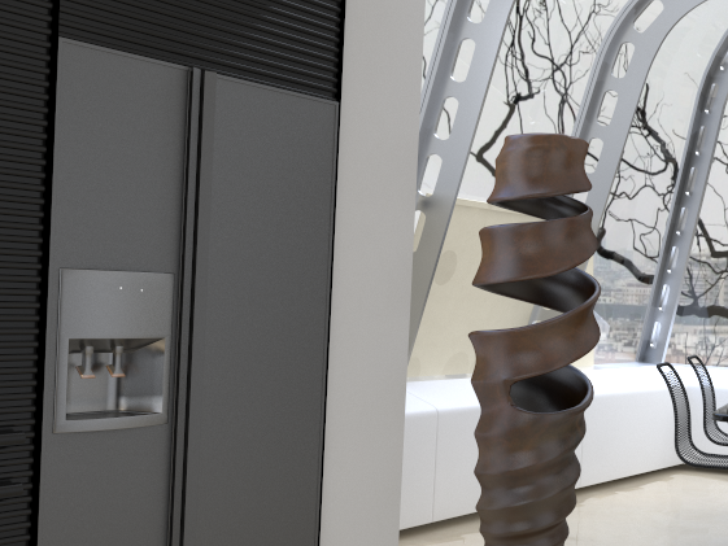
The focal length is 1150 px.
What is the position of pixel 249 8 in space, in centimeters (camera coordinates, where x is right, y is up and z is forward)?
(-32, 75, 330)

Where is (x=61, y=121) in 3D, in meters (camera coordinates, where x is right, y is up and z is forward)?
(-0.72, 0.36, 2.82)

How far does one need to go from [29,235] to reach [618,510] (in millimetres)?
4644

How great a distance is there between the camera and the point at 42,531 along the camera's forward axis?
2.81 meters

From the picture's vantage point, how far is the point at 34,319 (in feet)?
9.11

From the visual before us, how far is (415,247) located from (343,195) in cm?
242

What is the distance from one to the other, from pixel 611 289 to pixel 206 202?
537 centimetres

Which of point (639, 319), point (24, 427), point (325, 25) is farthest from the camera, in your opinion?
point (639, 319)

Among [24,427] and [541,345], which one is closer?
[24,427]

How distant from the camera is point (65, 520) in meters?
2.86

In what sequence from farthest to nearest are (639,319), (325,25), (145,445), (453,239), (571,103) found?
(639,319) > (571,103) > (453,239) > (325,25) > (145,445)

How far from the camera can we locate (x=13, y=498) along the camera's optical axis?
2.75 metres

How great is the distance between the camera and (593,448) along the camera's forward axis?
706cm

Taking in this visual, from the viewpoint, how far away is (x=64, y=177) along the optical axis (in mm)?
2827

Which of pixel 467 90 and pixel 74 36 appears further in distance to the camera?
pixel 467 90

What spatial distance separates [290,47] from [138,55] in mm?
565

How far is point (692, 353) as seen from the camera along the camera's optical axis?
8661 mm

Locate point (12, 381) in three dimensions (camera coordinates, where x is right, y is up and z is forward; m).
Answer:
(-0.82, -0.26, 2.74)

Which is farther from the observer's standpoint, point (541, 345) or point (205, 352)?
point (541, 345)

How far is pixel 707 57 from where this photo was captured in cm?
787

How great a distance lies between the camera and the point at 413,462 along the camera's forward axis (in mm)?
5613

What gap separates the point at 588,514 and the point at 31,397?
4.30 metres

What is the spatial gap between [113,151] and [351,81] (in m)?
0.97
